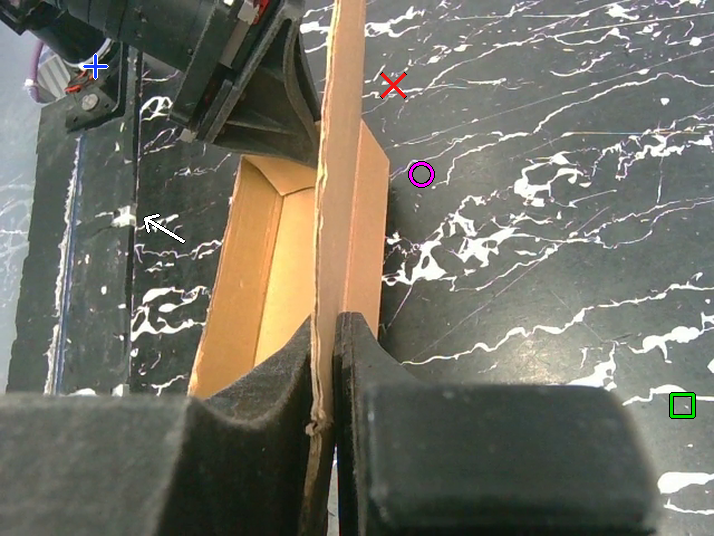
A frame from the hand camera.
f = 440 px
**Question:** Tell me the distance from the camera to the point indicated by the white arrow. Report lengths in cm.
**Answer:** 38.4

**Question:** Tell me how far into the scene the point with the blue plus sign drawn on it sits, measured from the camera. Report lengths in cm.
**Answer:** 46.8

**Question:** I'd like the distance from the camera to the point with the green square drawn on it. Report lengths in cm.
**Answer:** 22.6

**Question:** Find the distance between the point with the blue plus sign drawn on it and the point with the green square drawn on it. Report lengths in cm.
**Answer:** 58.9

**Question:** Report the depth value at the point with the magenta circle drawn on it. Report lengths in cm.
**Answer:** 31.5

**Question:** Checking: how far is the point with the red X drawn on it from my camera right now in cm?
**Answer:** 34.8

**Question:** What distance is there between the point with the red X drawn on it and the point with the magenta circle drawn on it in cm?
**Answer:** 8.7

